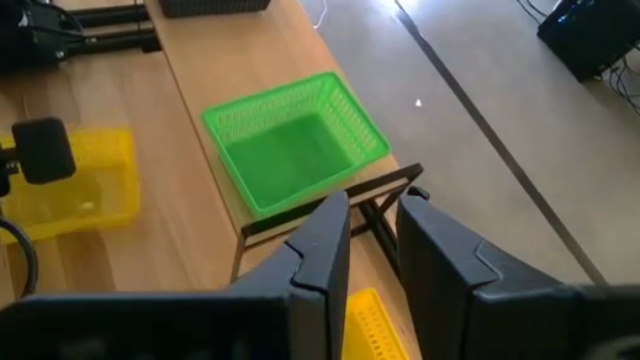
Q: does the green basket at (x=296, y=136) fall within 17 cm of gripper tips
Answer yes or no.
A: No
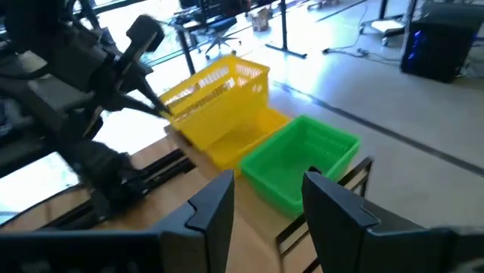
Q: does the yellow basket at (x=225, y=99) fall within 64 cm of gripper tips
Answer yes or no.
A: Yes
